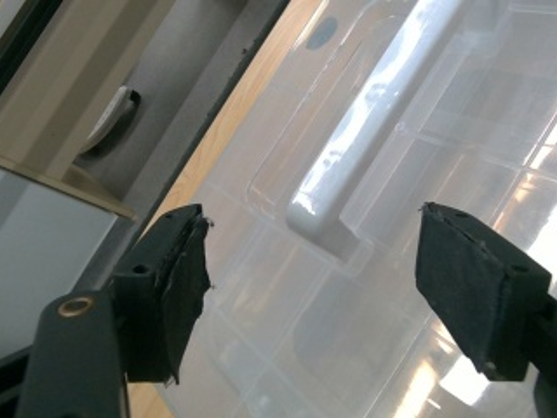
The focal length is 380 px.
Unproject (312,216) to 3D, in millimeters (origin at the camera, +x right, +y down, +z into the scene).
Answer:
(10, 2, 111)

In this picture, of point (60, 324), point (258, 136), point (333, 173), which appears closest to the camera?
point (60, 324)

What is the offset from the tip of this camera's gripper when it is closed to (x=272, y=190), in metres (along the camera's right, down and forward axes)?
(-0.015, -0.027, 0.302)

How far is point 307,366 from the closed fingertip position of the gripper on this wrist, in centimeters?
24.6

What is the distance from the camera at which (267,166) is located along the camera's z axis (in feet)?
1.422

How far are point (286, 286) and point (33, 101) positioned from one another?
3.918 feet

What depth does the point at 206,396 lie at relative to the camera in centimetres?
36.5

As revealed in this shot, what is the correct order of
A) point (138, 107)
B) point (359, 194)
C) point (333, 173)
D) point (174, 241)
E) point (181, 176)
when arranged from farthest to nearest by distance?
point (138, 107), point (181, 176), point (359, 194), point (333, 173), point (174, 241)

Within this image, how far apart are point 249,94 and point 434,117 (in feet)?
0.805

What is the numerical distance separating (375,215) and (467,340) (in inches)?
10.38

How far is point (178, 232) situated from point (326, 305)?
268 mm

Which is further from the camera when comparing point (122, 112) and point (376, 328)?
point (122, 112)

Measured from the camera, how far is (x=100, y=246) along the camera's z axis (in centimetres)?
146.2

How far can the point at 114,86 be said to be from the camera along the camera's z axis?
1.319m

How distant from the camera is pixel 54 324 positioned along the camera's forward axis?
61 mm

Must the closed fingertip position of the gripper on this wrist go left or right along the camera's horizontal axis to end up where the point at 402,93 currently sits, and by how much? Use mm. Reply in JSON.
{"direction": "right", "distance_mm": 28}

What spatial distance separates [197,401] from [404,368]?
0.672 feet

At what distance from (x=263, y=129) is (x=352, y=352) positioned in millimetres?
273

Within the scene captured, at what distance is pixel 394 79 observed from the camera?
0.358ft

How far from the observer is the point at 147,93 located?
6.028 feet

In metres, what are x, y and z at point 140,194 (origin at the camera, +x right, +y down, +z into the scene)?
(-0.580, -0.062, 1.573)

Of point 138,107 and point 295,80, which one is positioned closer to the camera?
point 295,80

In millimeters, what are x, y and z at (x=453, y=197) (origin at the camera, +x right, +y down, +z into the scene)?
(143, -9, 310)

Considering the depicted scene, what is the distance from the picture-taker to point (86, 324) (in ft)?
0.200

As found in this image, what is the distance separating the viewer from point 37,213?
1265mm

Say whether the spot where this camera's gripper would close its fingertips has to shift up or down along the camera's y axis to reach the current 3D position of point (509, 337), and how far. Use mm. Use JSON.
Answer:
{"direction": "down", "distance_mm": 17}

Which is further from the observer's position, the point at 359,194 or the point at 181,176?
the point at 181,176
